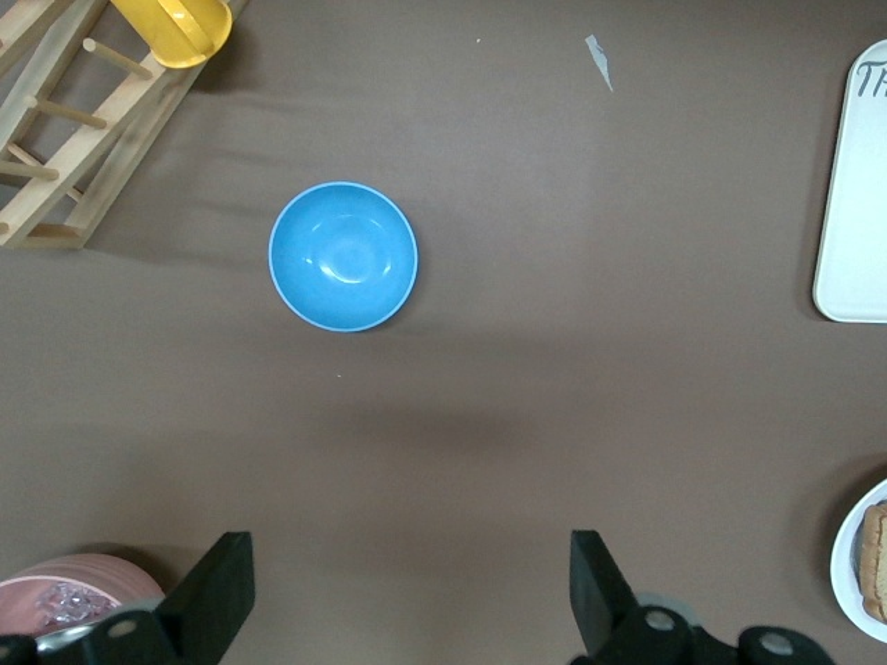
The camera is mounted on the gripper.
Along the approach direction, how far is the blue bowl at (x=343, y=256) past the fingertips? 36.8 cm
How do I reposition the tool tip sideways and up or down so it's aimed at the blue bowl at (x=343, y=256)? 9.2 cm left, then 11.0 cm up
